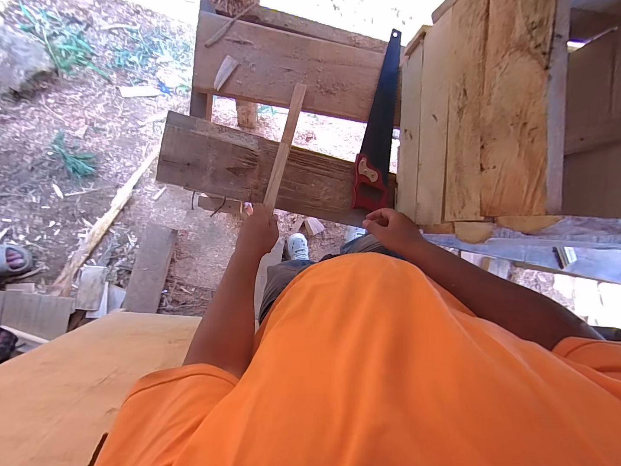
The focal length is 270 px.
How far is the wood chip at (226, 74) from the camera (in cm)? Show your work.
Edge pixels: (235, 59), (213, 88)
Actual size ≈ 8.1 cm
Size in pixels = √((235 − 213)² + (88 − 59)²) = 36 px
Depth = focal length × actual size ÷ size in pixels = 270 × 8.1 ÷ 36 = 60.8 cm
